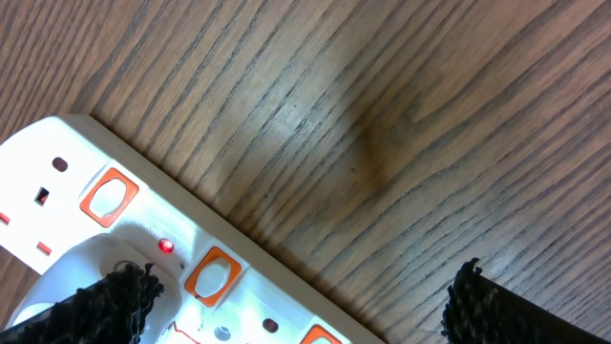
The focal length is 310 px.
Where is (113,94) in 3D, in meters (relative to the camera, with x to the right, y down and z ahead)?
(-0.088, -0.036, 0.142)

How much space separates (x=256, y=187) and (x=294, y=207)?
2.0 cm

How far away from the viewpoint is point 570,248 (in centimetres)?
13.0

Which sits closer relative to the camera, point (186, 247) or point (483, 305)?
point (483, 305)

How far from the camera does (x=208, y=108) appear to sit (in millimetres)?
138

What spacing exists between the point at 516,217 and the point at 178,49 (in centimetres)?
16.2

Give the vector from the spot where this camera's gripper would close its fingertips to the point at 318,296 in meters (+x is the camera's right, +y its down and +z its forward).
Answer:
(0.007, 0.024, 0.049)

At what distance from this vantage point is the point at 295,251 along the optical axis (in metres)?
0.147

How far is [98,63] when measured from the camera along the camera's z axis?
140mm

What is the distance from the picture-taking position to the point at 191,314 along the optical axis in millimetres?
130

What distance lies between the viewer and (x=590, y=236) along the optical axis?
12.8cm

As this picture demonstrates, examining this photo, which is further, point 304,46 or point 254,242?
point 254,242

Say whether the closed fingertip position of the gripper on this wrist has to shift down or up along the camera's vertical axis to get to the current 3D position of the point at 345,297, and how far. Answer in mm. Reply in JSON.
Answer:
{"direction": "down", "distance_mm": 26}

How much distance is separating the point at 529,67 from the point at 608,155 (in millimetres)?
47

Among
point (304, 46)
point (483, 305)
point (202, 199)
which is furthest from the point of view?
point (202, 199)

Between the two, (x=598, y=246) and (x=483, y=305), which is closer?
(x=483, y=305)

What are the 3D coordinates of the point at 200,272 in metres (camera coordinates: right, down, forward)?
(-0.043, 0.042, 0.128)

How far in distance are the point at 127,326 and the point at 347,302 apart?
0.097m

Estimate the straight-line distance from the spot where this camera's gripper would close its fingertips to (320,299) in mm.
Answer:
54

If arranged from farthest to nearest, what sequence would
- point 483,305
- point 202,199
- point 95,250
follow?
point 202,199, point 95,250, point 483,305

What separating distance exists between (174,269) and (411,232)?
0.103 m

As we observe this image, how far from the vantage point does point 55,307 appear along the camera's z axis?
65 mm

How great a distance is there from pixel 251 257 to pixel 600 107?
0.151 m

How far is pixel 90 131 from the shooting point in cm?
13.4

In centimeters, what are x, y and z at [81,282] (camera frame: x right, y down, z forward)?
(-7.1, 3.6, 9.9)

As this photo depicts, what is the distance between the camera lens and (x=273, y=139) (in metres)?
0.137

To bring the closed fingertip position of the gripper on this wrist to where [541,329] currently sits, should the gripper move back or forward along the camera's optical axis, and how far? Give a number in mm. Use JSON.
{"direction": "back", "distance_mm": 34}
